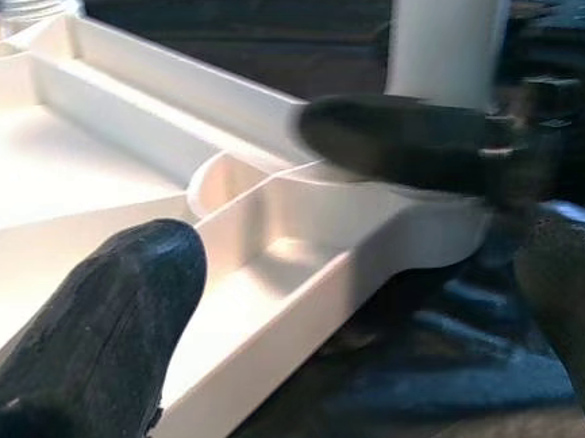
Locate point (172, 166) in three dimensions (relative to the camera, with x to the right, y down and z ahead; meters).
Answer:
(-0.053, -0.023, 0.248)

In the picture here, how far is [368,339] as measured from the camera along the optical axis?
17.9 centimetres

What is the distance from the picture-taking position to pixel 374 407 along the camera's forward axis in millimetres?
160

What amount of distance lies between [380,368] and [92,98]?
0.199m

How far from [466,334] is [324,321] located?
0.152 ft

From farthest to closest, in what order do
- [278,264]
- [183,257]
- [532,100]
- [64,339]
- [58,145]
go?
1. [58,145]
2. [278,264]
3. [532,100]
4. [183,257]
5. [64,339]

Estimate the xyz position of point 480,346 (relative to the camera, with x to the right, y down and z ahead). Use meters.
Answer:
(0.059, 0.040, 0.173)

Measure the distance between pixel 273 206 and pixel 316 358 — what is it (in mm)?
56

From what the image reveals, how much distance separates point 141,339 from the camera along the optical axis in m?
0.075

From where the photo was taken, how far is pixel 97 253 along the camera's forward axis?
8.3 cm

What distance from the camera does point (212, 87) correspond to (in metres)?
0.274

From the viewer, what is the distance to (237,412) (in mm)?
157

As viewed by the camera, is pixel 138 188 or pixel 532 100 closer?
pixel 532 100

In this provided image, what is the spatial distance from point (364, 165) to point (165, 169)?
111mm

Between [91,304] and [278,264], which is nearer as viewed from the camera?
[91,304]

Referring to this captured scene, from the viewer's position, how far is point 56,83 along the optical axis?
29.8 cm

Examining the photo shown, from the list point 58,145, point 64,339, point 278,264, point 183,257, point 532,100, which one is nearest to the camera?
point 64,339

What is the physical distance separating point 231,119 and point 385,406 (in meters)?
0.160

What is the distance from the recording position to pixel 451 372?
0.167 metres

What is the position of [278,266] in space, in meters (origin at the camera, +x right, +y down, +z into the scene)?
(-0.005, 0.017, 0.200)

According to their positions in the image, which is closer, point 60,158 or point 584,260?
point 584,260

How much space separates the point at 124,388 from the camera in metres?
0.070

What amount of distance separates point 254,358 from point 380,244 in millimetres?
58
